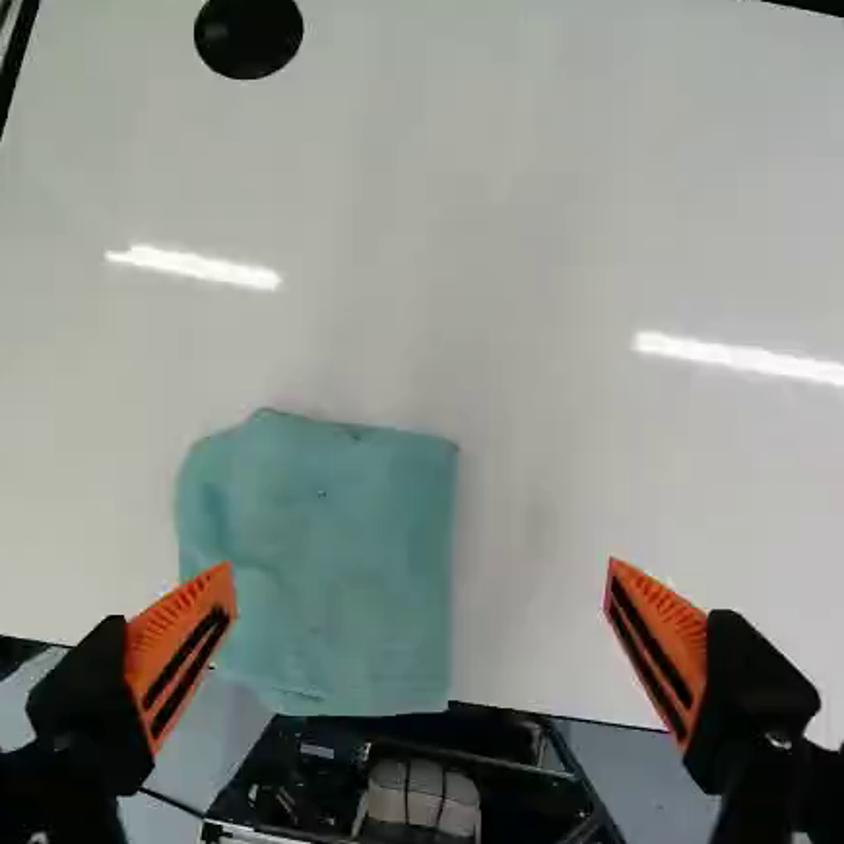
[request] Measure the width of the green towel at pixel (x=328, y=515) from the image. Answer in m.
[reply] 0.188 metres
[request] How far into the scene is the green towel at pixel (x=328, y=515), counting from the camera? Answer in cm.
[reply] 31.5 centimetres
